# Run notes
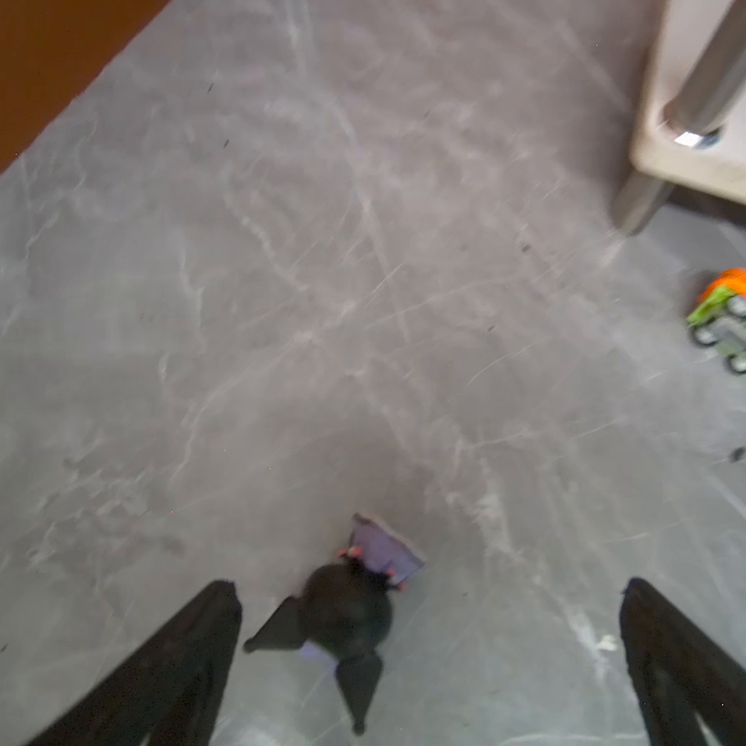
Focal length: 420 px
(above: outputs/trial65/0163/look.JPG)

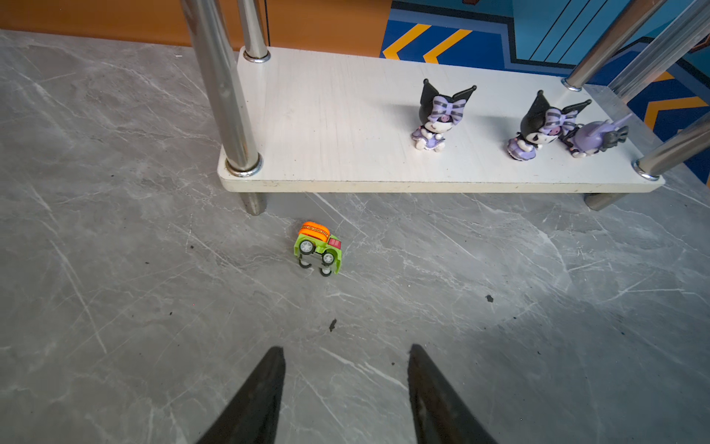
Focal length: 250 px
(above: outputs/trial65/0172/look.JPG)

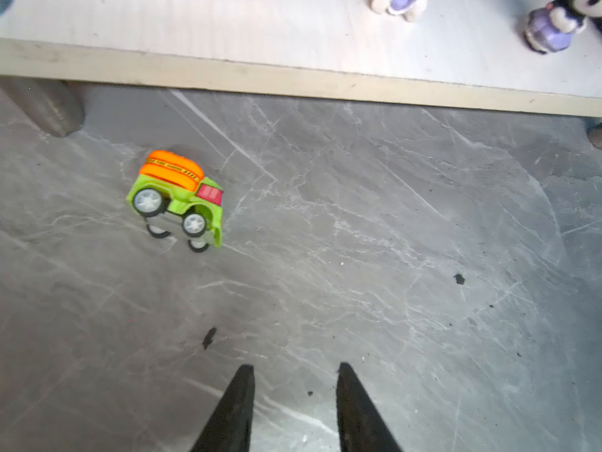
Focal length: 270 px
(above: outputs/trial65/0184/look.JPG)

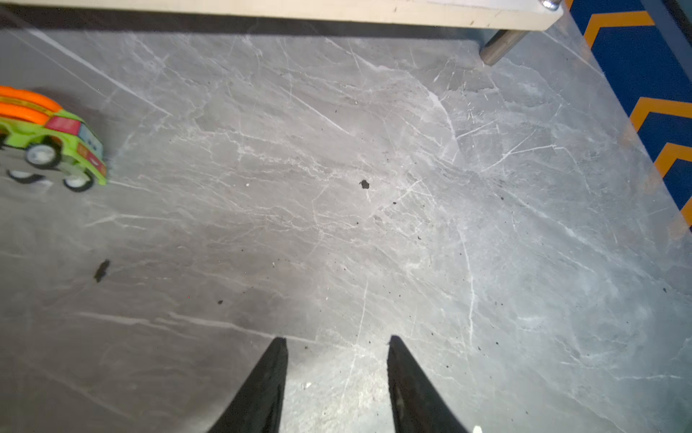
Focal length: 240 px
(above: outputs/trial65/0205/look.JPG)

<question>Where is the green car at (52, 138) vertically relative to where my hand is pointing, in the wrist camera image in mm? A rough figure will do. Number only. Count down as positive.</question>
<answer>-66</answer>
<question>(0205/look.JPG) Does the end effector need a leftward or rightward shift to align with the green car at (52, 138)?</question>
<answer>left</answer>
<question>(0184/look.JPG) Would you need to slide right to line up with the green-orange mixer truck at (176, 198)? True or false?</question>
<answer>false</answer>
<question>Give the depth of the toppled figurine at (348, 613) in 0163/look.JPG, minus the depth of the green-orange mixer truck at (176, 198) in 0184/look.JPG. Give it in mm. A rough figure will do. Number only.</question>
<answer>21</answer>
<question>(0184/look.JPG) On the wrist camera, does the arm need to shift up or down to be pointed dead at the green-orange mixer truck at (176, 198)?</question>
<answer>up</answer>
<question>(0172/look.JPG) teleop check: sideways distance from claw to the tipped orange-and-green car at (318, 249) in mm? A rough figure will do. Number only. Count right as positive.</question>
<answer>-24</answer>
